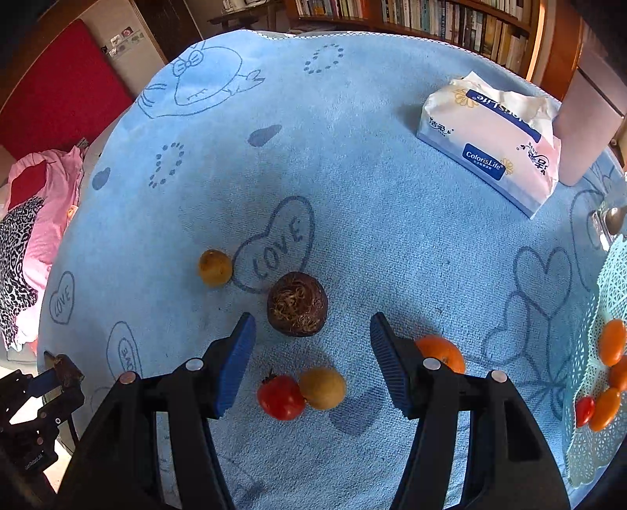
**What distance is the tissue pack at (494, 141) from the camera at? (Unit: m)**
0.125 m

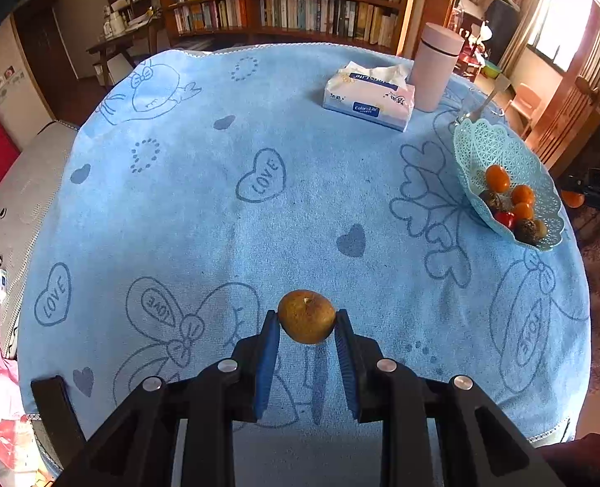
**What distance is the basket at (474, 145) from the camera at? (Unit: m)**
0.300 m

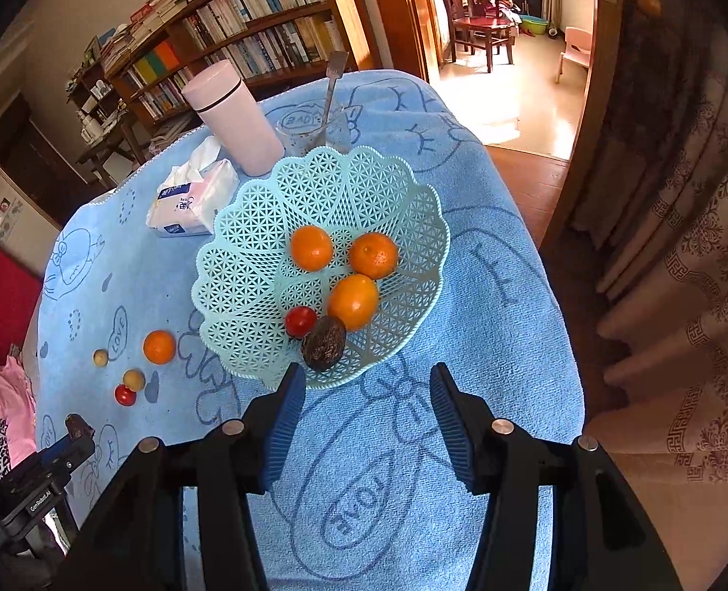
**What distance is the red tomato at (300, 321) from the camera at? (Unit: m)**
0.230 m

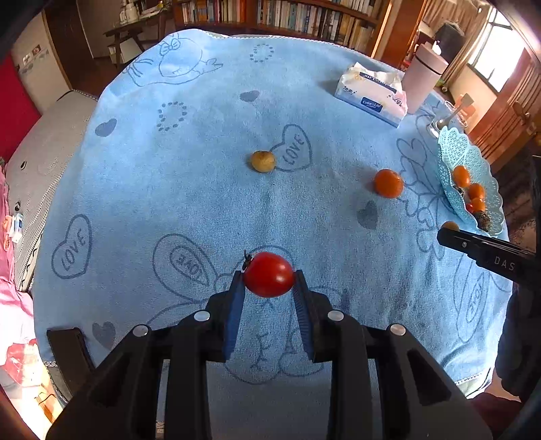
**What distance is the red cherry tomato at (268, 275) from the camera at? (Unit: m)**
0.109 m

